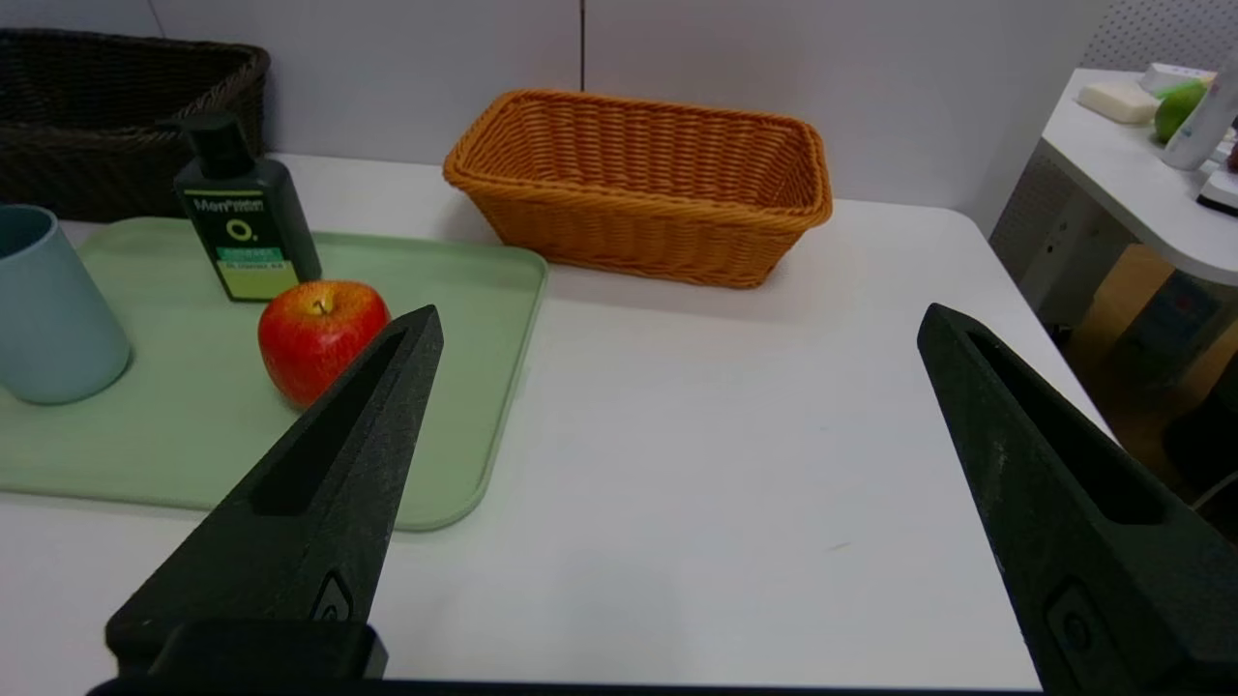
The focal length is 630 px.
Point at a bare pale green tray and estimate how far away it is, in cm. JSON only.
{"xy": [157, 443], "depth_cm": 37.2}
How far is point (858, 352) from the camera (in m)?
0.464
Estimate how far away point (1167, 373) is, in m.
1.415
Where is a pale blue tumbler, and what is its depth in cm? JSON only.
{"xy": [62, 334], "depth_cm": 36.4}
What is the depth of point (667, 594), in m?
0.319
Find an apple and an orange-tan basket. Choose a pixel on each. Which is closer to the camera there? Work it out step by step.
Apple: at (324, 317), depth ≈ 35.7 cm
Orange-tan basket: at (642, 162), depth ≈ 60.1 cm
Compare the depths: 35.7 < 60.1
Closer to the camera: apple
